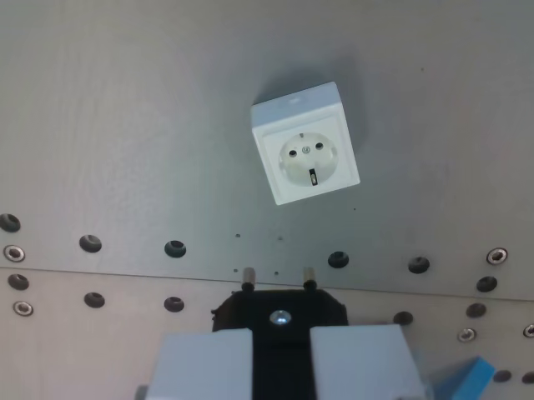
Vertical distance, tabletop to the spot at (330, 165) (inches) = 1.7
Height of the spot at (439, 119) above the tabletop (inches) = 0.0
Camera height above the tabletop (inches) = 14.1
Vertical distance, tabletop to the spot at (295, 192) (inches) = 1.9
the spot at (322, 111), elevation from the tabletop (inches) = 1.8
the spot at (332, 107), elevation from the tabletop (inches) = 1.8
